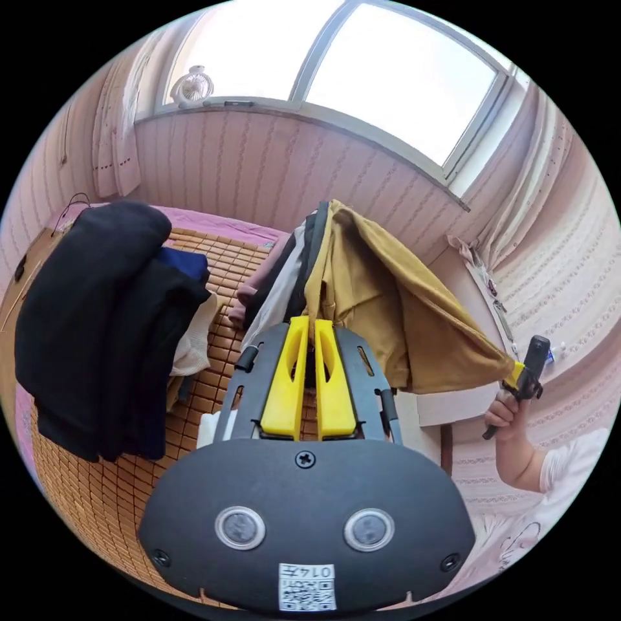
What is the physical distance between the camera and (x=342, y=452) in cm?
4.8

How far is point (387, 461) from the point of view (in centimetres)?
4.4

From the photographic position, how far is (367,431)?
0.192 feet

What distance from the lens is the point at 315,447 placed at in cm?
5.0

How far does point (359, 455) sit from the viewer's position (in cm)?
4.7

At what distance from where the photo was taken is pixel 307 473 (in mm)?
42

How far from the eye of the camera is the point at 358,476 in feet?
0.134

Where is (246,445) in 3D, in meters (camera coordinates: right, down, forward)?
(-0.021, 0.041, 0.049)

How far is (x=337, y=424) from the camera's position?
62 mm

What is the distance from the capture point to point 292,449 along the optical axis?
0.049 m
